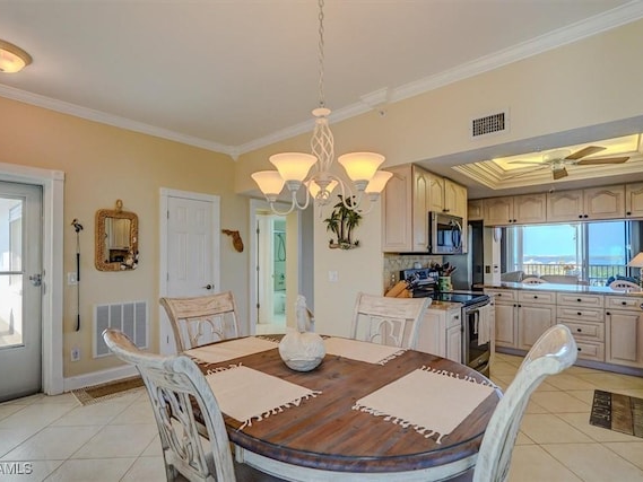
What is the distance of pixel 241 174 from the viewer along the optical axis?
4.73m

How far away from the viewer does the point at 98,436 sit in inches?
98.4

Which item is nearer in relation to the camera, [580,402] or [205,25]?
[205,25]

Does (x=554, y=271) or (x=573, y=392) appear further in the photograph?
(x=554, y=271)

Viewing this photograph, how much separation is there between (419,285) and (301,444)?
3041 mm

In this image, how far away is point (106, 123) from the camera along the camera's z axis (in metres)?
3.62

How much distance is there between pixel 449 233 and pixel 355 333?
1992mm

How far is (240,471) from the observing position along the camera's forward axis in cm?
130

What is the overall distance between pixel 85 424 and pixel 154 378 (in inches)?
89.3

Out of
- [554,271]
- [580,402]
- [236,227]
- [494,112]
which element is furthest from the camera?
[554,271]

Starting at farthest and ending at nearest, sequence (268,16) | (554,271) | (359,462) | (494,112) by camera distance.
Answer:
(554,271), (494,112), (268,16), (359,462)

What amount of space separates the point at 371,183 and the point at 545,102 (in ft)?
4.67

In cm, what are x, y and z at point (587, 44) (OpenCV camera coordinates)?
(169, -125, 228)

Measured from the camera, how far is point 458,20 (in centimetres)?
221

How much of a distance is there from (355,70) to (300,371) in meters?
2.29

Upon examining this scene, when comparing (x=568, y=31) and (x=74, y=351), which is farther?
(x=74, y=351)

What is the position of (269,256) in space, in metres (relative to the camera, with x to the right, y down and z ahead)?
(-1.01, 0.31, 6.82)

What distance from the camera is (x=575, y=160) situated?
353 centimetres

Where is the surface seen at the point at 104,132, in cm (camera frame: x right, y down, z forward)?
(-225, -112, 362)

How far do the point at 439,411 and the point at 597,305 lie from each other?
3922mm

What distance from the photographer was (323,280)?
12.3 feet

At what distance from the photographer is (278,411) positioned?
3.88 ft

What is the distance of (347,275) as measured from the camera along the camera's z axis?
3580 mm
